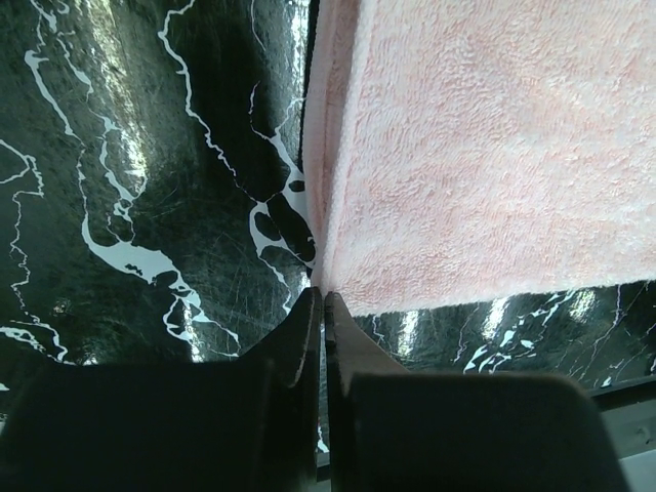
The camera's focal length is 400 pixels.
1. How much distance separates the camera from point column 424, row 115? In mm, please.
119 millimeters
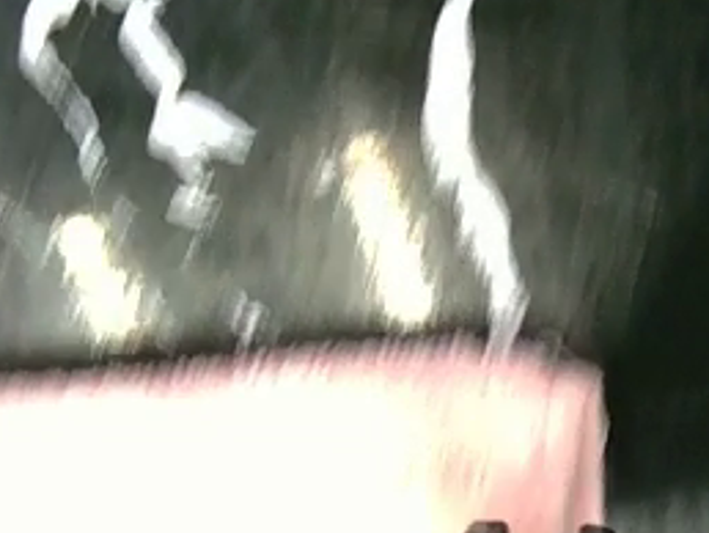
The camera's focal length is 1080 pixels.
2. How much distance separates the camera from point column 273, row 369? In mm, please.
163 millimeters
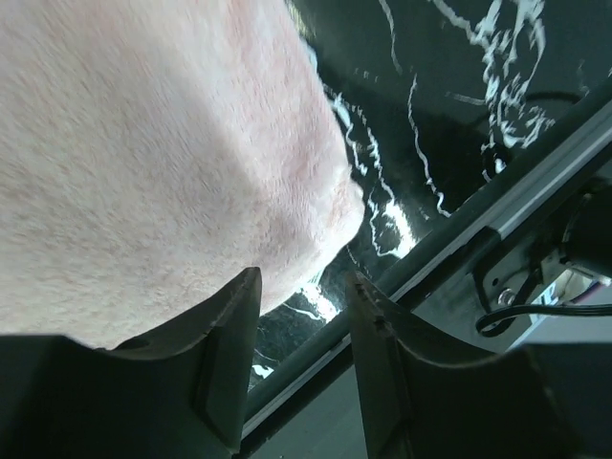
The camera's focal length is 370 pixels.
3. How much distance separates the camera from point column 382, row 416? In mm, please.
88 millimeters
